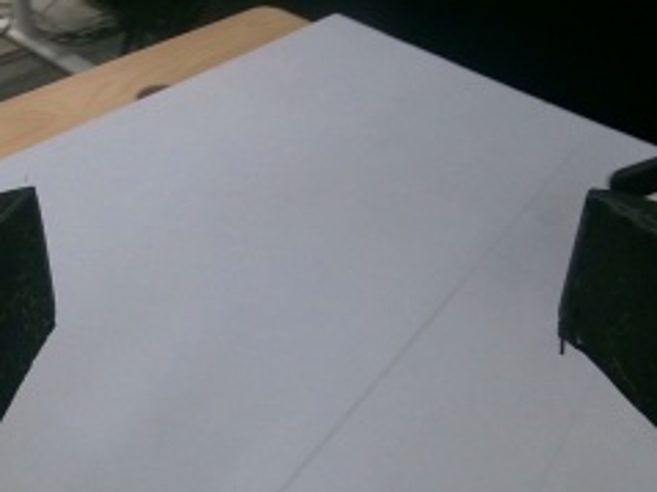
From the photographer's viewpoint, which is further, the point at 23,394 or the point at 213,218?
the point at 213,218

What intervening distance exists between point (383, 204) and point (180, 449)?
23.9 cm

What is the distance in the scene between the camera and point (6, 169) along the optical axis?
1.305ft

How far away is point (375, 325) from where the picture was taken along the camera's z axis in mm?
351

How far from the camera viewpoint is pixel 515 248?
0.432m

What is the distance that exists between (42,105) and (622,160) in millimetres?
508

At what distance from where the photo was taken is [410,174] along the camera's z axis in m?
0.477

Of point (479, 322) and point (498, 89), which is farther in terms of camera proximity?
point (498, 89)

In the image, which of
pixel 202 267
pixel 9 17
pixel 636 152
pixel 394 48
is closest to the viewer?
pixel 202 267

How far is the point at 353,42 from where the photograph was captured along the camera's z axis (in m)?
0.647

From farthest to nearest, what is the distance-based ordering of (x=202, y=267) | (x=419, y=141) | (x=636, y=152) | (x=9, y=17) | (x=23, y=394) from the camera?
(x=9, y=17)
(x=636, y=152)
(x=419, y=141)
(x=202, y=267)
(x=23, y=394)

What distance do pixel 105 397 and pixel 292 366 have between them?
0.097 meters

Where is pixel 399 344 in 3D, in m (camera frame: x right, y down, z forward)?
(0.040, 0.057, 0.344)

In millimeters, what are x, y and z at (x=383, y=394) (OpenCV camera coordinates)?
(28, 78, 316)

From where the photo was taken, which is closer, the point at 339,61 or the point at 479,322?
the point at 479,322

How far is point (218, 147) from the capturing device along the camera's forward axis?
1.502 ft

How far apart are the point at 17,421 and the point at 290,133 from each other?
309 mm

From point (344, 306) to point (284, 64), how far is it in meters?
0.315

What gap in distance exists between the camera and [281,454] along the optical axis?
278 millimetres

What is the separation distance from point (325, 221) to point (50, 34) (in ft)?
6.596

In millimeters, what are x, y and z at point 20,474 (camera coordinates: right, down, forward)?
(-134, 100, 244)

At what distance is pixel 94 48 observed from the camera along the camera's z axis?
2.011 meters

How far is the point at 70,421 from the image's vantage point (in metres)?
0.268
